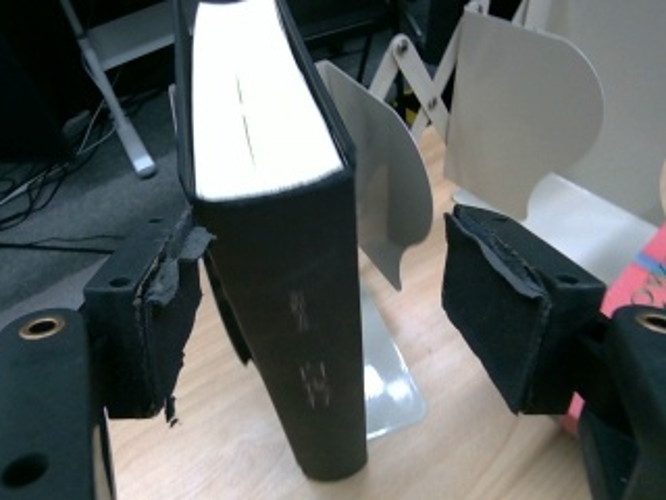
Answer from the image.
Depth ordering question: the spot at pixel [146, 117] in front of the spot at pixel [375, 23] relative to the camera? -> no
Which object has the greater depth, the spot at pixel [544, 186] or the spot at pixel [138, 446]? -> spot at pixel [544, 186]
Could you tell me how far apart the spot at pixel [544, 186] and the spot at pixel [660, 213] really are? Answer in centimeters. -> 8.0
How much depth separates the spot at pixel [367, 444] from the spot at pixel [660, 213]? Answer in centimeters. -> 8.4
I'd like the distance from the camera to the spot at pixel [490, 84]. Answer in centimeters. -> 29.8
